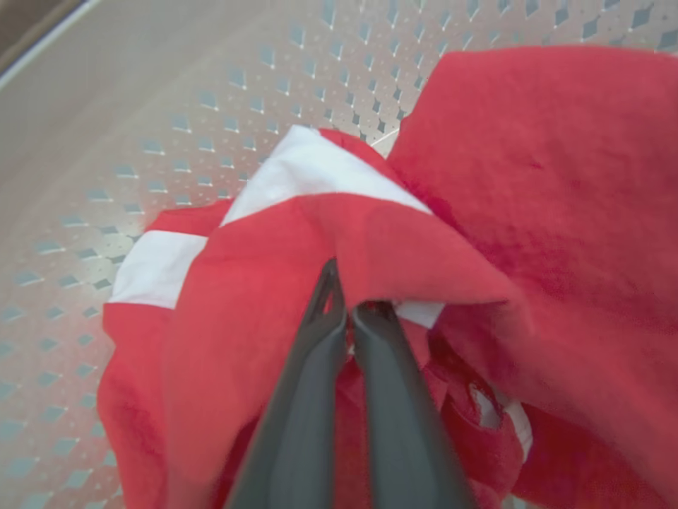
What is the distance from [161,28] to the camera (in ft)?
0.293

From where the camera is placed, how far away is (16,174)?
0.318 ft

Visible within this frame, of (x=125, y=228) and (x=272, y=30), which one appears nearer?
(x=272, y=30)

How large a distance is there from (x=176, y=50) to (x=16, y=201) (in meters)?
0.065

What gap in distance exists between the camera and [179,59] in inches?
3.89

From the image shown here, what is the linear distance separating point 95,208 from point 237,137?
0.182 feet

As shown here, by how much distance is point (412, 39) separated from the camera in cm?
13.6

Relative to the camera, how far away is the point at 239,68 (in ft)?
0.365

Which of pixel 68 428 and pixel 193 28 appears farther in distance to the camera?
pixel 68 428

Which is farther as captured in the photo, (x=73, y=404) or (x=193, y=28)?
(x=73, y=404)

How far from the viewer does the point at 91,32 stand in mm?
82

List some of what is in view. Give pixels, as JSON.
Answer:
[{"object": "clothing", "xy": [578, 212]}]

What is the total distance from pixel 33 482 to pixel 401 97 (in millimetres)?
211

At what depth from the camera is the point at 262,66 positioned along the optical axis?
0.115 metres

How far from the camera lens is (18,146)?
9.2 centimetres

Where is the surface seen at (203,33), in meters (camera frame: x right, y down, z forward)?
(-0.038, -0.063, 0.096)

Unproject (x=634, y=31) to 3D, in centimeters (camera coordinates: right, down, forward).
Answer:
(10.7, -8.1, 11.1)

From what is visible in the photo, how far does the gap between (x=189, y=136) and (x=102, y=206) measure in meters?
0.039
